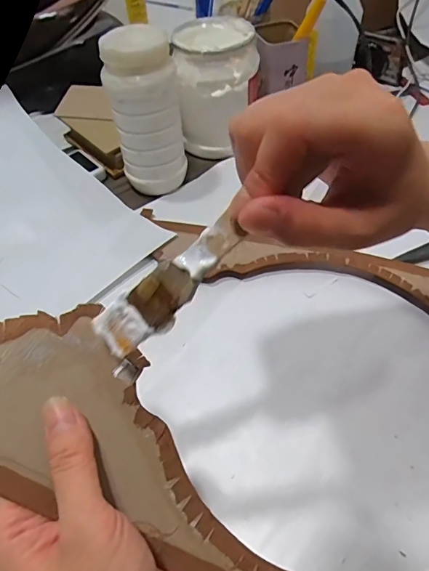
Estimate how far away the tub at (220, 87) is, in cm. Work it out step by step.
Edges: (211, 17), (229, 157)
Physical span ≈ 19.3 cm
Apparent span = √((229 - 211)² + (157 - 17)²) = 141 px
Focal length ≈ 430 px
Depth = focal length · physical span / apparent span = 430 · 19.3 / 141 = 58.9 cm
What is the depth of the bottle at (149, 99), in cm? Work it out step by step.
Edges: (127, 24), (169, 193)
Physical span ≈ 20.8 cm
Apparent span = √((169 - 127)² + (193 - 24)²) = 174 px
Depth = focal length · physical span / apparent span = 430 · 20.8 / 174 = 51.4 cm
